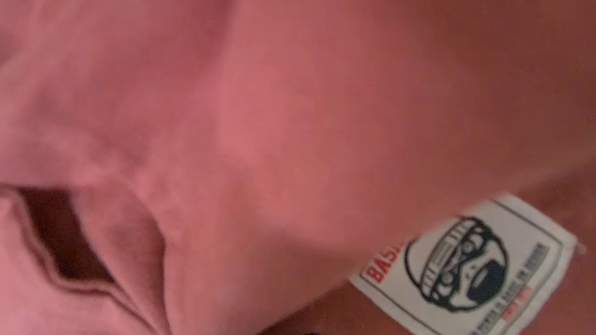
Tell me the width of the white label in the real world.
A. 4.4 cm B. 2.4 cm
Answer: A
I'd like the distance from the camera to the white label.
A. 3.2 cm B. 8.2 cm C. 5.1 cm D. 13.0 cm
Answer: B
